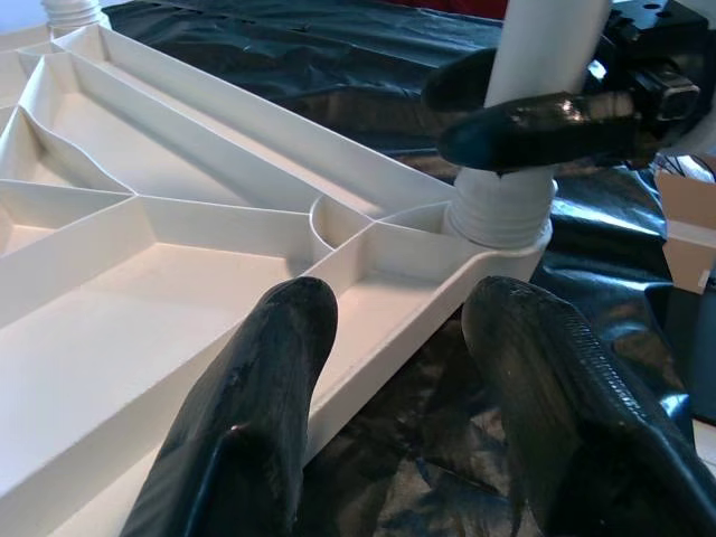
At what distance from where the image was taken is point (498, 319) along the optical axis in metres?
0.084

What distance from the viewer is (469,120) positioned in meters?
0.165

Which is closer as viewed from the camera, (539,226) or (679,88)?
(679,88)

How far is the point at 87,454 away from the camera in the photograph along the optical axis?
11.8 centimetres

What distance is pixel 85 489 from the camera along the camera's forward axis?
12.2cm

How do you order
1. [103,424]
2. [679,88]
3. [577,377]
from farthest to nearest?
[679,88]
[103,424]
[577,377]

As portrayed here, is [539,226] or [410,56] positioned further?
[410,56]

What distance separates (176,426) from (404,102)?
0.328m

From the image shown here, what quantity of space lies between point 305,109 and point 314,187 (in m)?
0.147

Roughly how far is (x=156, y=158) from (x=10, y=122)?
0.245ft

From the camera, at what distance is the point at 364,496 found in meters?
0.142

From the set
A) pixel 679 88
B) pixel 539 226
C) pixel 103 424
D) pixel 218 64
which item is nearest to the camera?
pixel 103 424

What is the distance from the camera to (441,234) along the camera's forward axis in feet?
0.669

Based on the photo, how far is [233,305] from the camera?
189 mm

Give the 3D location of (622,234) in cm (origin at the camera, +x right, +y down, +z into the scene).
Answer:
(14.6, -2.0, 26.0)

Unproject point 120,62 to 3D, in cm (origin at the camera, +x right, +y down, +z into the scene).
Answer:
(-19.7, -16.5, 35.8)

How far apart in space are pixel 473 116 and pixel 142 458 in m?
0.156

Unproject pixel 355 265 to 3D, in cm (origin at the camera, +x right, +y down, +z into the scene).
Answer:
(-0.5, -0.1, 19.5)

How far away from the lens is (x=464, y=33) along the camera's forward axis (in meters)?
0.482

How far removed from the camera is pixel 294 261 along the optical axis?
207mm

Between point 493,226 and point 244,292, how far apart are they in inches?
4.31

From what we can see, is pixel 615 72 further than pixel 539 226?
No

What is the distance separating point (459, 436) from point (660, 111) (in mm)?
130
